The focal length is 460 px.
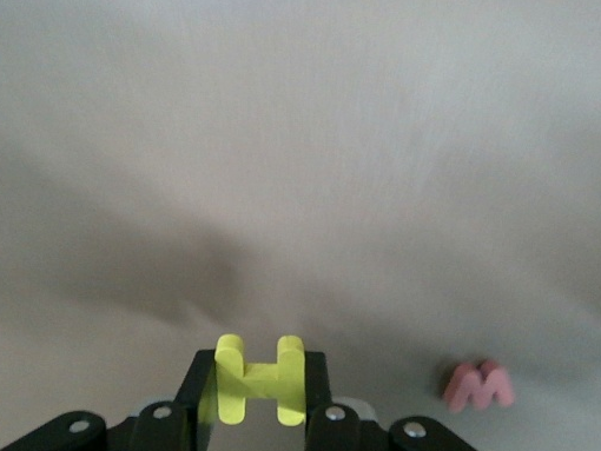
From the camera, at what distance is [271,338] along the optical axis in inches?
8.73

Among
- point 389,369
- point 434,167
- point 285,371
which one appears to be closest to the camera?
point 285,371

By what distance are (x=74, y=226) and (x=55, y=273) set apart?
2.4 cm

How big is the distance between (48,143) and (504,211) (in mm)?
205

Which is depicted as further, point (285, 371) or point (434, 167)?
point (434, 167)

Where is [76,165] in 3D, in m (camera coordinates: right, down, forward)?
(-0.093, -0.025, 0.187)

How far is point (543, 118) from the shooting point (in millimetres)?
208

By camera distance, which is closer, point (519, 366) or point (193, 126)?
point (193, 126)

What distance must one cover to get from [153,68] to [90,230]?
0.243 feet

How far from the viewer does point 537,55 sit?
199 mm

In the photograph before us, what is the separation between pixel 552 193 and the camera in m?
0.219

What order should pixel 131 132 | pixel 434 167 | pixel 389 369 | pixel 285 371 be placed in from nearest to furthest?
pixel 285 371 < pixel 131 132 < pixel 434 167 < pixel 389 369

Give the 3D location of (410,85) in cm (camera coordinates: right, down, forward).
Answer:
(4.7, -6.0, 19.6)

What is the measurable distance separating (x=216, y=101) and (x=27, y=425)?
0.181 m

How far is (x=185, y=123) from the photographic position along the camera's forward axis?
7.39 inches

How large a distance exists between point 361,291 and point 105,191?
124 mm

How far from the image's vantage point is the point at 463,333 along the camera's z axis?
0.235 meters

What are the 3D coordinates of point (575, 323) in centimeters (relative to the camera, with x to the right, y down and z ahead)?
(14.4, 5.1, 24.2)

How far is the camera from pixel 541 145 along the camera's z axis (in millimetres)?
211

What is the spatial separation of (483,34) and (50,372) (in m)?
0.248

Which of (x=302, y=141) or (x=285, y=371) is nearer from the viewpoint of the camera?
(x=285, y=371)

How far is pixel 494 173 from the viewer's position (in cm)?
21.2

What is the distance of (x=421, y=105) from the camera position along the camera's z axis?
0.652 feet
